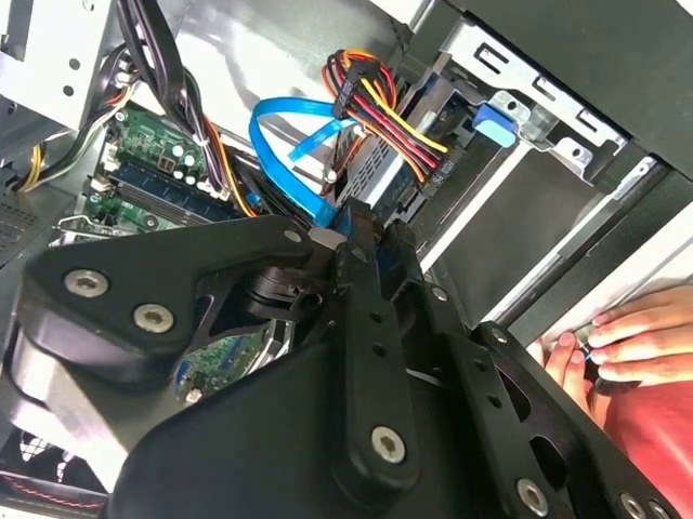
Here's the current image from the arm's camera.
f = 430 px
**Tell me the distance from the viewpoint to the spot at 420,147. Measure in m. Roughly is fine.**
0.17 metres.

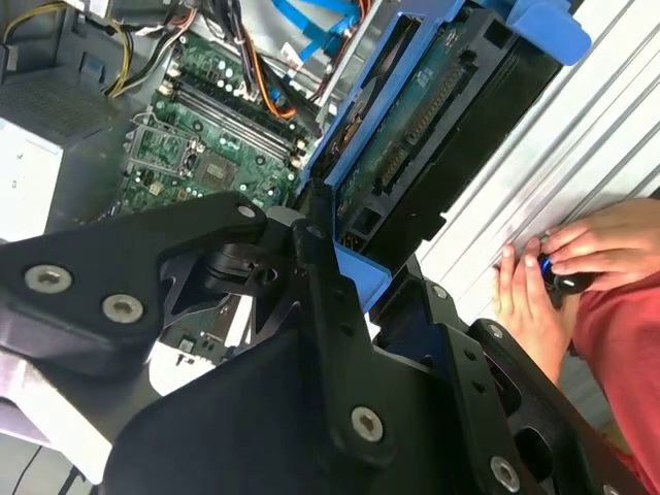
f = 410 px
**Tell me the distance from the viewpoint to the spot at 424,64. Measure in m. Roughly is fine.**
0.13 metres.

